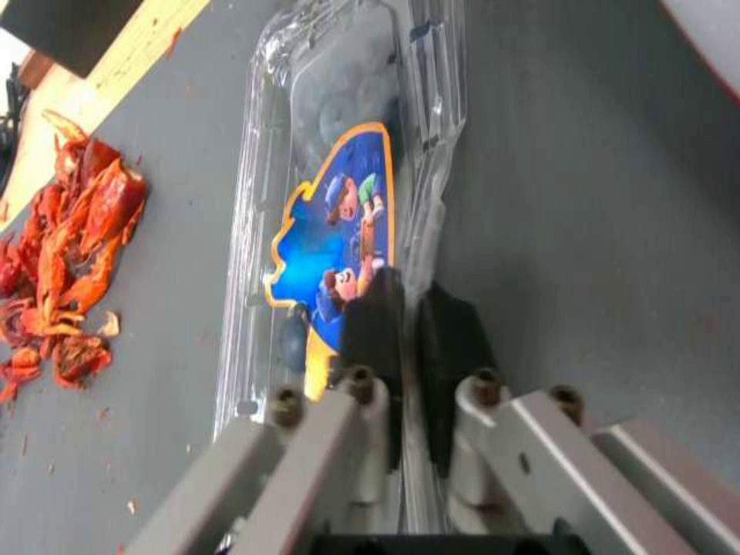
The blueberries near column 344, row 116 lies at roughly 16.3 cm from the camera.
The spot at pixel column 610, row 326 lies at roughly 11.3 cm from the camera.
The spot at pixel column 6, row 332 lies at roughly 32.1 cm from the camera.
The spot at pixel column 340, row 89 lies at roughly 16.8 cm from the camera.
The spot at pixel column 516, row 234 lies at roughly 13.4 cm from the camera.
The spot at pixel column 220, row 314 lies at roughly 21.3 cm from the camera.
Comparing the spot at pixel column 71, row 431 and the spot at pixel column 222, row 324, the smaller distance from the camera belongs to the spot at pixel column 222, row 324.
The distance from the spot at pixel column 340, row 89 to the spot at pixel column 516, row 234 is 9.1 cm.
